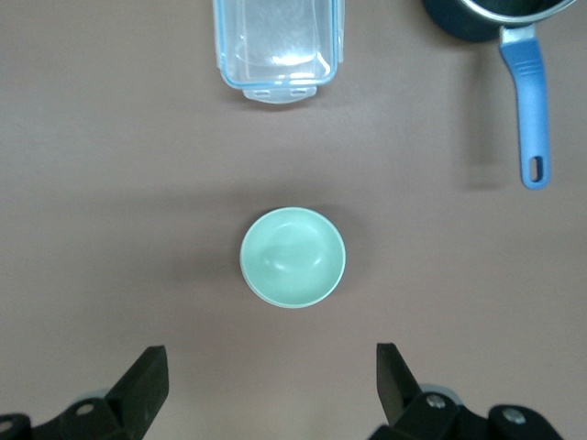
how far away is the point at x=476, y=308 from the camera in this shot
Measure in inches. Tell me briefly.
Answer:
Looks like 20.3 in.
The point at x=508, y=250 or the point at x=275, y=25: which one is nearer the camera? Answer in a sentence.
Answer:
The point at x=275, y=25 sits closer.
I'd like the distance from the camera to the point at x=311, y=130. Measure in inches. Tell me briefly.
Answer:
18.5 in from the camera.
